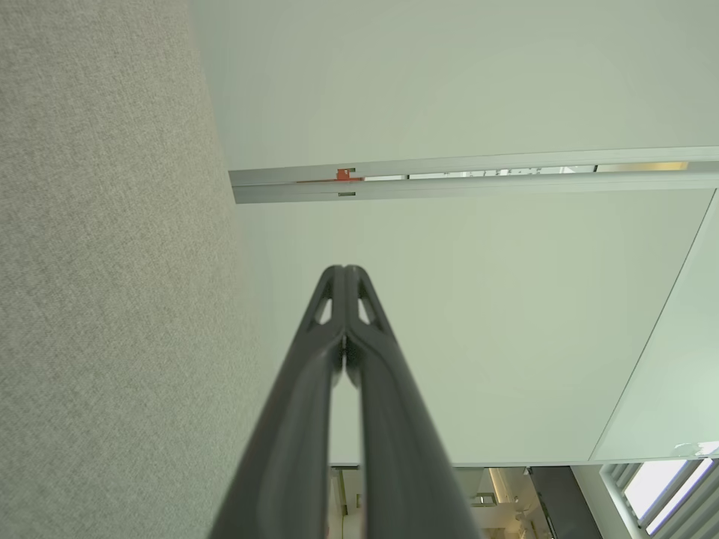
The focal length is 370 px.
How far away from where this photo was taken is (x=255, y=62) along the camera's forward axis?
608 mm

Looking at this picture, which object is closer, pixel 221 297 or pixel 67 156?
pixel 67 156

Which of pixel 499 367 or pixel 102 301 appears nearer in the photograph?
pixel 102 301

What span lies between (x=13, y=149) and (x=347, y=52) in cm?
57.6

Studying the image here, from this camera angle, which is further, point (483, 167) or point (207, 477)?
point (483, 167)

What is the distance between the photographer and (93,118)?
18.6cm

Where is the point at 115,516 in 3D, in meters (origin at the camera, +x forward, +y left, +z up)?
(0.202, 0.143, -0.147)

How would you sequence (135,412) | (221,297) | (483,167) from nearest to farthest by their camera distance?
(135,412)
(221,297)
(483,167)

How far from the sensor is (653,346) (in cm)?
95.1

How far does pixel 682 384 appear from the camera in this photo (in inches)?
40.25

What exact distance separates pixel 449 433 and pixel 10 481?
3.725ft

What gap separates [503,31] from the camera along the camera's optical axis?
587mm

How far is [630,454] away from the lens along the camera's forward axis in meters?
1.175

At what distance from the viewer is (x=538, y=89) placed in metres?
0.631

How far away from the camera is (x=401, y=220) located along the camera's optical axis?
2.510ft

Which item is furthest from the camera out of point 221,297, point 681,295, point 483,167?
point 681,295

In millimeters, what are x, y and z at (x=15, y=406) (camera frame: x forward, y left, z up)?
(143, 149, -60)

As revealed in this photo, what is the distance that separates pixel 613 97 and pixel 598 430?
93.6 centimetres

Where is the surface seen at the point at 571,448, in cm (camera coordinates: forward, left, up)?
(114.3, -64.1, -54.3)

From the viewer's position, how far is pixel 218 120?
0.656 meters

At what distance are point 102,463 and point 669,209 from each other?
0.977 meters

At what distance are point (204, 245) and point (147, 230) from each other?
0.275ft

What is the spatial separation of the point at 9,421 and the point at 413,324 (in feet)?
2.682
